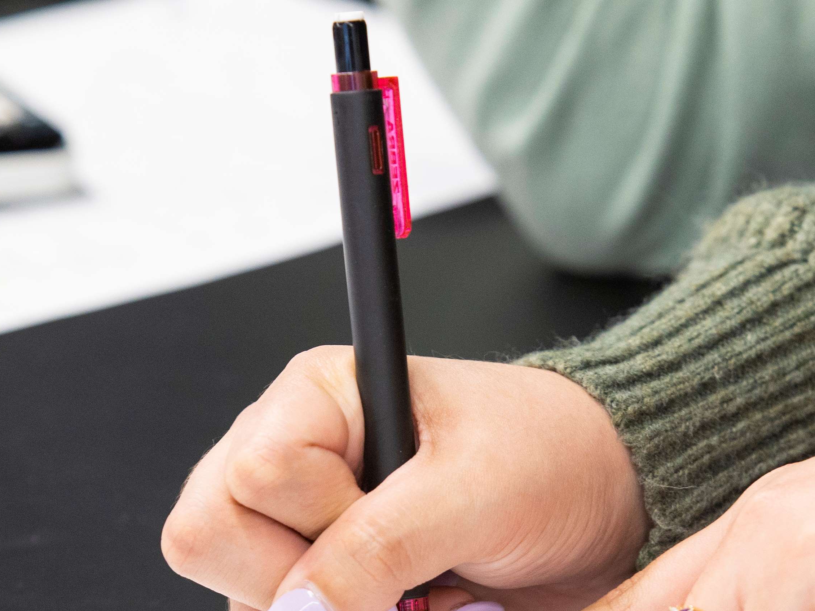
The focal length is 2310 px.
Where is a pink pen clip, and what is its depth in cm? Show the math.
Location: (397, 157)
Endpoints: (388, 75), (405, 235)
Apparent span = sqrt((405 - 388)**2 + (235 - 75)**2) = 161 px
Actual span ~ 3.3 cm
Distance from the camera = focal length * actual span / apparent span = 2310 * 3.3 / 161 = 47.3 cm
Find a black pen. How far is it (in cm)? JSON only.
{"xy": [378, 285], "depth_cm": 46.7}
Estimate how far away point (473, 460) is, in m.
0.488
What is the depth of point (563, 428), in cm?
51.1
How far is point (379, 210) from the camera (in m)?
0.462
